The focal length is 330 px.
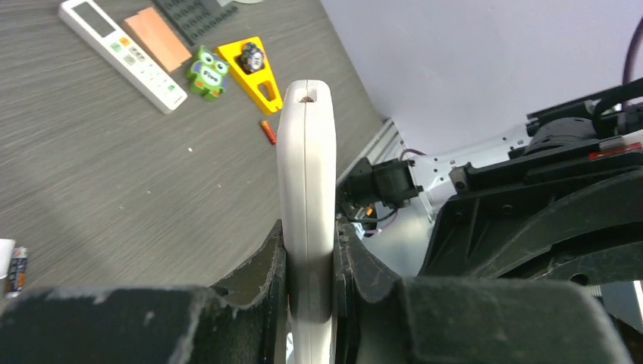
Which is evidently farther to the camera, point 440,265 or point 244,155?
point 244,155

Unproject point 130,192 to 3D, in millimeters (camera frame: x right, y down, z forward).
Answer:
(-218, 12, 369)

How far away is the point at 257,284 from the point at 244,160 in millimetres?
441

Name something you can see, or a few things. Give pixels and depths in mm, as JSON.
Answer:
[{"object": "remote control", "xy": [307, 190], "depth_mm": 93}]

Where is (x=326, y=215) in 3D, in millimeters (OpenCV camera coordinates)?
(1, 10, 100)

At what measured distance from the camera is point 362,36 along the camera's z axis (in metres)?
0.808

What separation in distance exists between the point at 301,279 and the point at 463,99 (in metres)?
0.792

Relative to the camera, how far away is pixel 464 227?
199mm

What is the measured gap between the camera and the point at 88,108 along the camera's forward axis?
357 mm

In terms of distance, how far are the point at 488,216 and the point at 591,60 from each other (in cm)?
67.0

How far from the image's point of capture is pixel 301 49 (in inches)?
26.39

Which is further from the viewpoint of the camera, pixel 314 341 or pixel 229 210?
pixel 229 210

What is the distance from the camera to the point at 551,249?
0.534 feet

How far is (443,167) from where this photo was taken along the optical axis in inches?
21.61

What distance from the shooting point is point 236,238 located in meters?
0.459

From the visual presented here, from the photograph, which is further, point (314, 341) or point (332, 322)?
point (314, 341)

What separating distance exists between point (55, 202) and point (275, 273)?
0.340 m

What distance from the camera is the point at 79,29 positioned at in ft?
1.179
